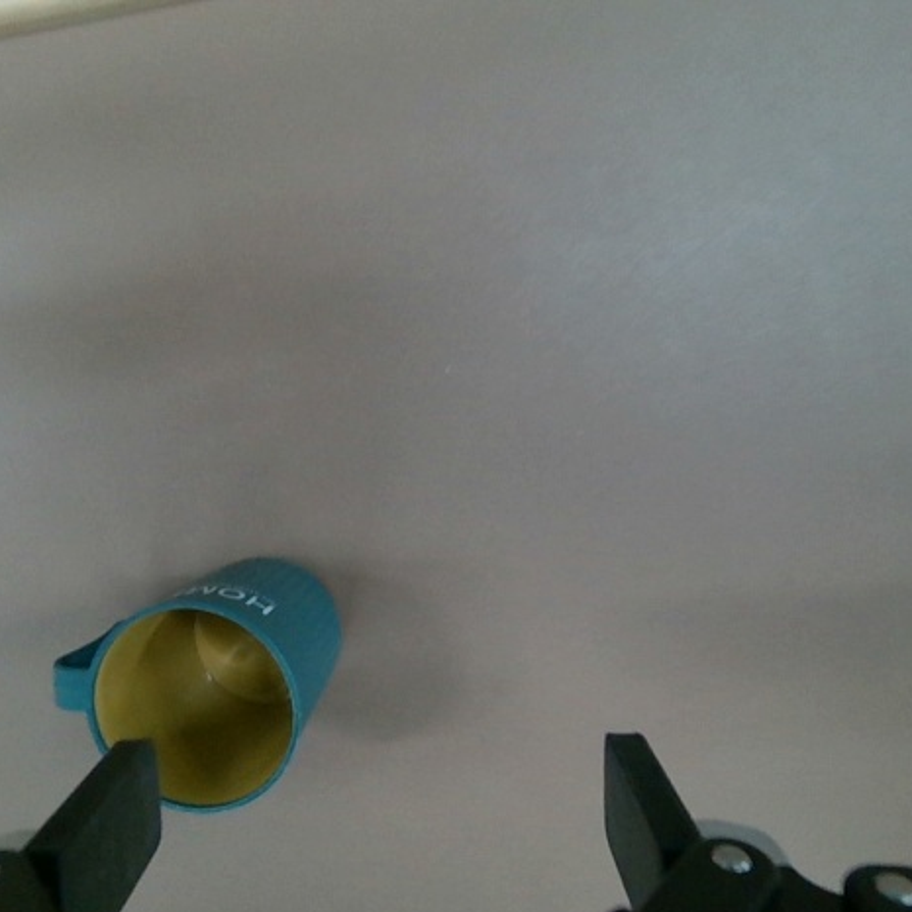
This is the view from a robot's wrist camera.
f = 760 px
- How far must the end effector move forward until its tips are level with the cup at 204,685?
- Looks like 19.0 cm.
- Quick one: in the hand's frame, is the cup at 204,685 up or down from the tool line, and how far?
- Go 6.3 cm down.
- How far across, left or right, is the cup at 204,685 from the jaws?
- Best guess: 9.5 cm left.
